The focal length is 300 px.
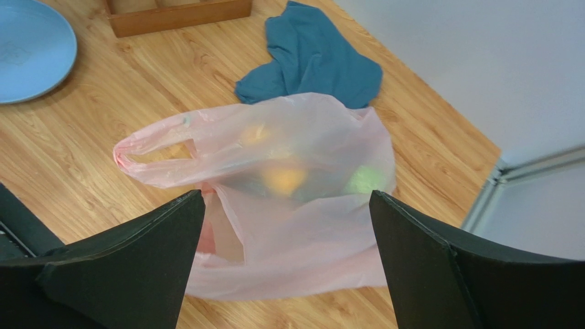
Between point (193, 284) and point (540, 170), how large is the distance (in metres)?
0.71

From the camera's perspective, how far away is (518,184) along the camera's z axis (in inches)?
24.77

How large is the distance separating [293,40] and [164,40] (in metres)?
0.24

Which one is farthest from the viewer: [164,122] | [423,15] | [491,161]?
[491,161]

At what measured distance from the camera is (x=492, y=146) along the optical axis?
66.1 cm

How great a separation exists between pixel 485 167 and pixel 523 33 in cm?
27.4

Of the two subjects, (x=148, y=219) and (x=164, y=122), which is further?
(x=164, y=122)

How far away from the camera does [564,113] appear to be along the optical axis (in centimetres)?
53.0

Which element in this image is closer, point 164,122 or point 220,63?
point 164,122

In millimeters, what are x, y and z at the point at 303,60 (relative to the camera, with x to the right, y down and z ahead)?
(28, -196, 561)

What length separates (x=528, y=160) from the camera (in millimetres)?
630

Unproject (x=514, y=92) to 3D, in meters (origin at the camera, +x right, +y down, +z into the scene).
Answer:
(0.435, -0.136, 0.561)

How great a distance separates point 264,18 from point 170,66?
0.740 feet

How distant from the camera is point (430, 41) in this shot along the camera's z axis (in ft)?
1.97

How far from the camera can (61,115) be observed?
469 mm

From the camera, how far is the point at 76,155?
45.6 centimetres

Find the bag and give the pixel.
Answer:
(289, 226)

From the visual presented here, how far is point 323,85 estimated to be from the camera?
21.51 inches
